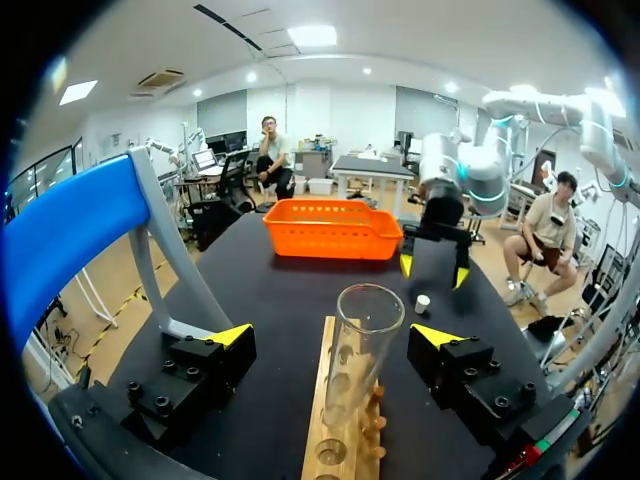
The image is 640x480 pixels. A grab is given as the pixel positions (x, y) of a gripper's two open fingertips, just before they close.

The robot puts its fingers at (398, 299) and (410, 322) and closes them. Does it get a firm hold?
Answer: No

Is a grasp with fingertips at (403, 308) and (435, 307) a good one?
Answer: Yes

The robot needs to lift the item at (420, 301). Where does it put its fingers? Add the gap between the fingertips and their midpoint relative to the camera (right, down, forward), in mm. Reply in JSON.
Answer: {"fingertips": [[409, 304], [431, 313]], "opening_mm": 42, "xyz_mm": [152, 99, 324]}

